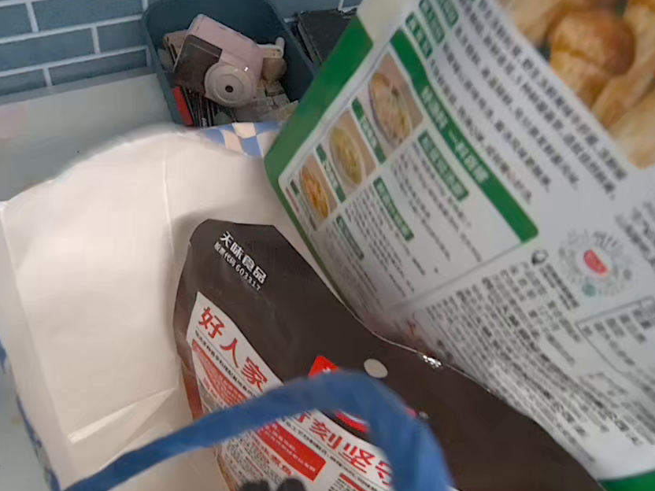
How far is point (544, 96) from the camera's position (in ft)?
0.425

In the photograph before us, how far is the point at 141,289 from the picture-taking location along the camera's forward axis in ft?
0.732

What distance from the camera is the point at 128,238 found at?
214 mm

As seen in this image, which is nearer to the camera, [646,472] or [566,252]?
[566,252]

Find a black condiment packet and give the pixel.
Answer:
(349,337)

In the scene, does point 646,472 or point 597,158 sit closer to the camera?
point 597,158

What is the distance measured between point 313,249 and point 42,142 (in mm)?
442

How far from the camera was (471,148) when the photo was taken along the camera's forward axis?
14.9cm

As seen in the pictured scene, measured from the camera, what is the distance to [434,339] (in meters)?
0.190

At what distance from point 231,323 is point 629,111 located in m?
0.145

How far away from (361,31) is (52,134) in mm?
487

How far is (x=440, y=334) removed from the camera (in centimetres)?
18.7

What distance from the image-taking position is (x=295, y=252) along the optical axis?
204 millimetres

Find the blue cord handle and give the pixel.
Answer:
[349,392]

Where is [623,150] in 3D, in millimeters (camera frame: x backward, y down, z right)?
(-124, -20, 65)

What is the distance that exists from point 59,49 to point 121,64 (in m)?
0.079

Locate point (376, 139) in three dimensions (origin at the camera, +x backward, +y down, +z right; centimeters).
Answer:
(-17.5, -3.3, 1.5)

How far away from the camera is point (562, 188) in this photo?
0.137 m

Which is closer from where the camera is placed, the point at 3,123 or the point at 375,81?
the point at 375,81
